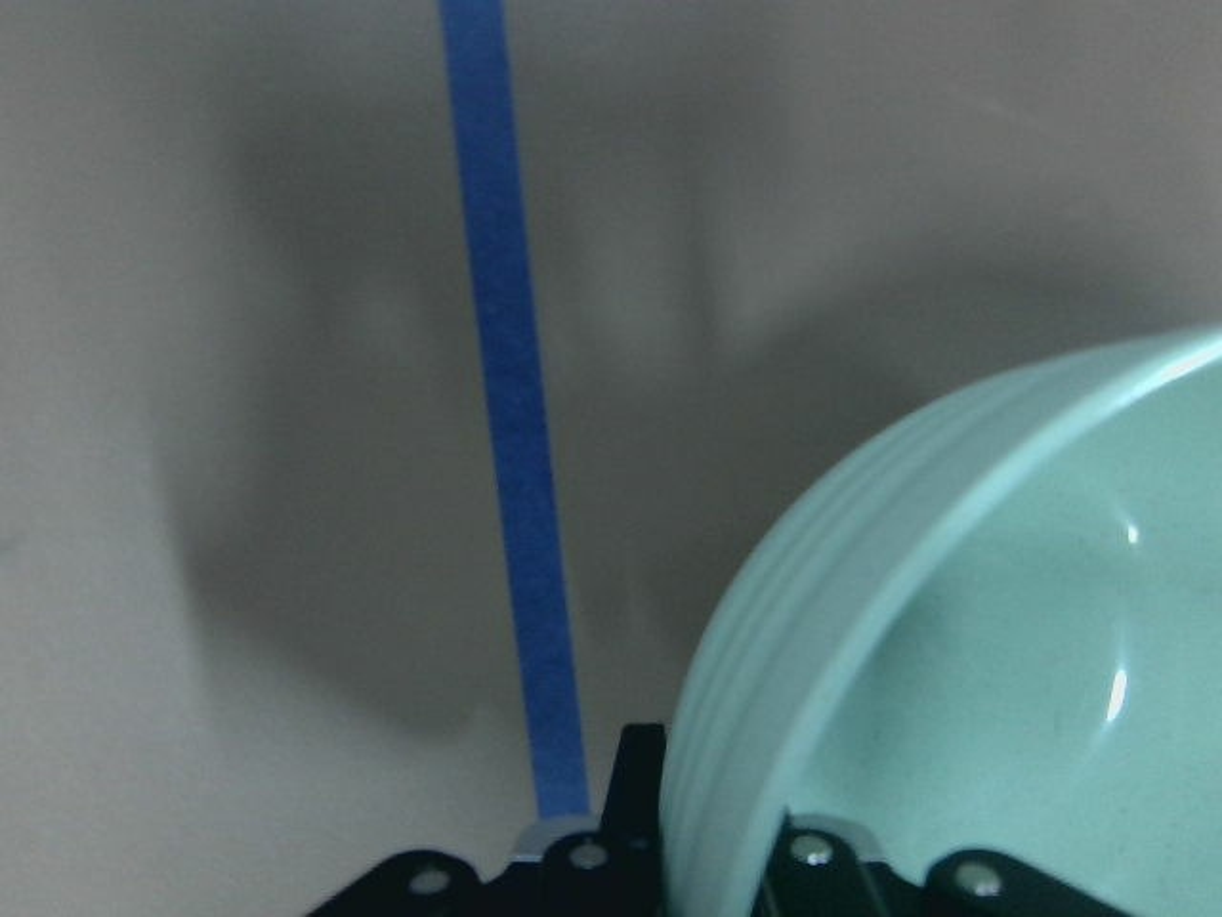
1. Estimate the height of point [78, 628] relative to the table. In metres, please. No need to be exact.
0.00 meters
